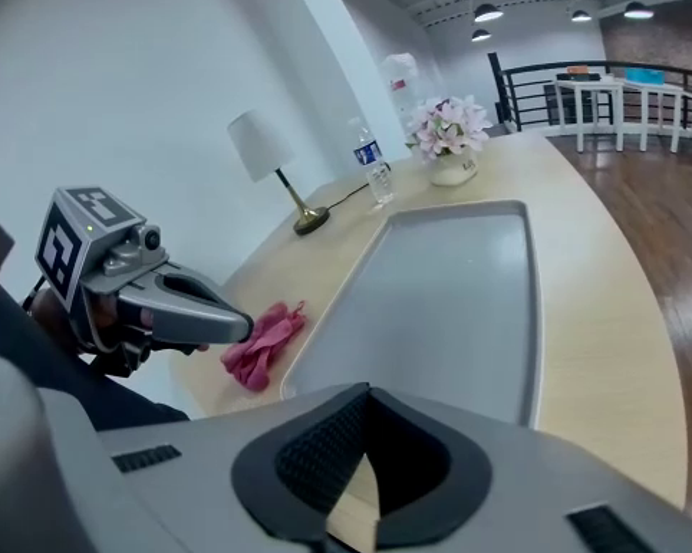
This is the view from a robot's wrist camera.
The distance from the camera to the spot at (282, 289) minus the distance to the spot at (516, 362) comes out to 13.6 inches.
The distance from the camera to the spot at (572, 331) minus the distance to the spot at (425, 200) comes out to -12.9 inches.
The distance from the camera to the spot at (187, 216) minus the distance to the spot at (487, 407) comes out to 20.4 inches.
